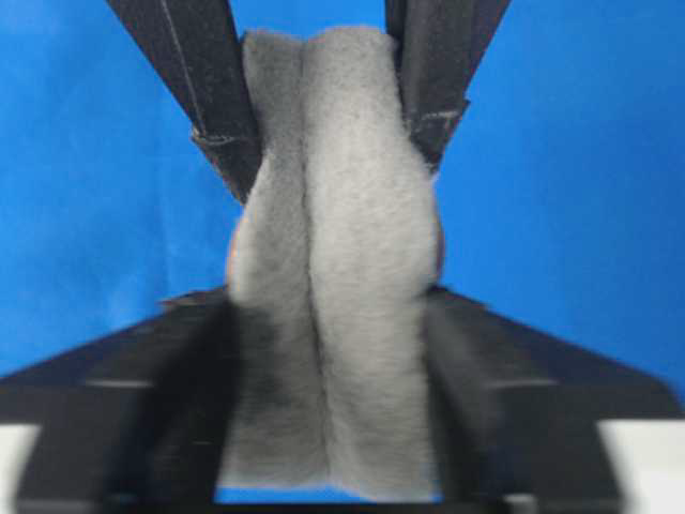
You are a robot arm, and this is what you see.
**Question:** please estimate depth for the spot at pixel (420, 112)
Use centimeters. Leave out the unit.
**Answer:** 14.5

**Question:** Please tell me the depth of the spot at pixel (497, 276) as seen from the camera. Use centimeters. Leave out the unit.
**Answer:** 30.2

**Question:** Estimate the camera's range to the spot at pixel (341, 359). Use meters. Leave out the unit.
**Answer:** 0.148

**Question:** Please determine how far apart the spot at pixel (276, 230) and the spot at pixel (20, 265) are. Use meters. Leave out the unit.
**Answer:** 0.223

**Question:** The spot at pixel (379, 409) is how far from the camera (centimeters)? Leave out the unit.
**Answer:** 14.8

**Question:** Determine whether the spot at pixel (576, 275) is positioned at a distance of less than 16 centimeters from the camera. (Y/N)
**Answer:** N.

